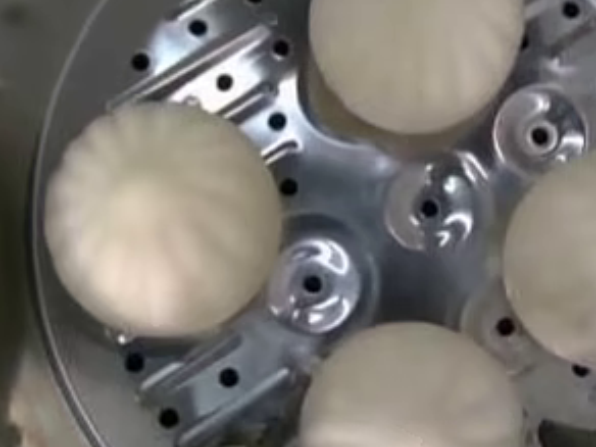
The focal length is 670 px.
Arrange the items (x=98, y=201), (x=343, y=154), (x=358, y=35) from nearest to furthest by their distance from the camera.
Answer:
(x=98, y=201), (x=358, y=35), (x=343, y=154)

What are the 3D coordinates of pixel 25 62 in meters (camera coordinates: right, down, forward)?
(-0.087, -0.052, 0.235)

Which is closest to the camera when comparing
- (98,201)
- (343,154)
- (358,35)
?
(98,201)

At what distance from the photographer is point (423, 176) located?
24.6 centimetres

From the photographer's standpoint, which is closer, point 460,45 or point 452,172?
point 460,45

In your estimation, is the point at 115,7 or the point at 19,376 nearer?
the point at 19,376

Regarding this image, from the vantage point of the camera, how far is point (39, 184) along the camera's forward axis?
24.7cm

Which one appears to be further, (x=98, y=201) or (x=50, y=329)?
(x=50, y=329)

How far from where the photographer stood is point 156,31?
264mm

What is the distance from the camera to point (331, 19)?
23.3 centimetres

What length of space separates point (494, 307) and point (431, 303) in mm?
23

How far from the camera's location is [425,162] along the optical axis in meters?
0.247

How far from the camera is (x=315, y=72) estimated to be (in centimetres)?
25.1

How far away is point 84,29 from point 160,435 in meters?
0.146

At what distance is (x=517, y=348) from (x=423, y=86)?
0.099 meters

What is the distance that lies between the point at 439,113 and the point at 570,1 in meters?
0.080

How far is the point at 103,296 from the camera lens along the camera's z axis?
0.688 ft

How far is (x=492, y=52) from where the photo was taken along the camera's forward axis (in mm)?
223

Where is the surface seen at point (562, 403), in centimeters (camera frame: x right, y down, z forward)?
(9.6, 6.5, 23.0)

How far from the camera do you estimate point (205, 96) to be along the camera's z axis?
0.259 meters

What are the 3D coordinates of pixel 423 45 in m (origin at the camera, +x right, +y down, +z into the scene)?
(0.042, -0.058, 0.223)

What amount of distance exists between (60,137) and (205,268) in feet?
0.274

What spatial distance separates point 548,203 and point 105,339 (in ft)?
0.527
